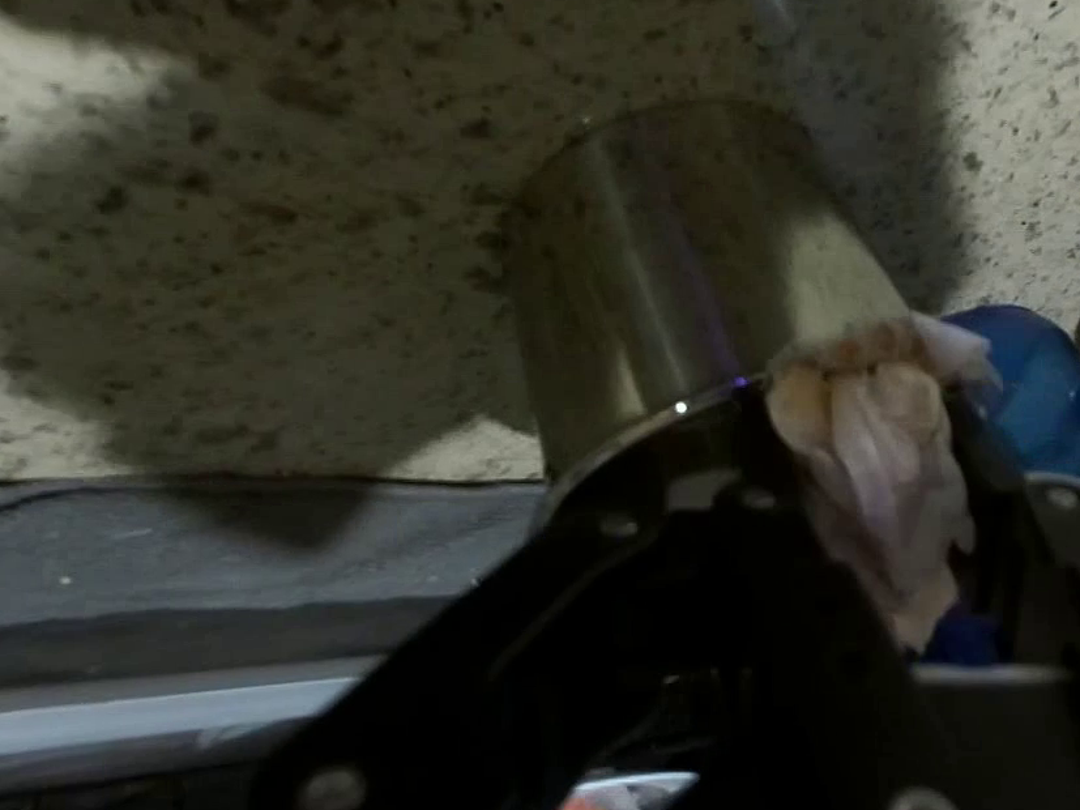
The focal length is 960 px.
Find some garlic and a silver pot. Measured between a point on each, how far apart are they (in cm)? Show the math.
Garlic: pixel (879, 453), depth ~ 14.7 cm
Silver pot: pixel (669, 269), depth ~ 18.3 cm
Difference in the image plane ~ 4.5 cm
Depth difference = 18.3 - 14.7 = 3.6 cm
Distance = sqrt(difference in the image plane**2 + depth difference**2) = sqrt(4.5**2 + 3.6**2) = 5.8 cm
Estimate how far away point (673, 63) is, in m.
0.20
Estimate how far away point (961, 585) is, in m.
0.15
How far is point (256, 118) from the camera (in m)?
0.19
